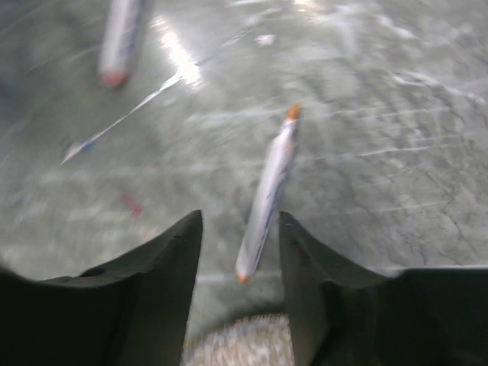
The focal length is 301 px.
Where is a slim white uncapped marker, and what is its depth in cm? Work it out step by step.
Position in the image: (267, 190)
Edge pixels: (257, 189), (279, 196)
Size in pixels = sqrt((279 - 257)^2 + (196 - 189)^2) = 23 px
True size: about 1.3 cm
Distance from the camera = focal length * true size / size in pixels = 301 * 1.3 / 23 = 17.0 cm
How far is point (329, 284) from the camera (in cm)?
6.2
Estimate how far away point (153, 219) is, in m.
0.20
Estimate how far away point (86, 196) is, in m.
0.20
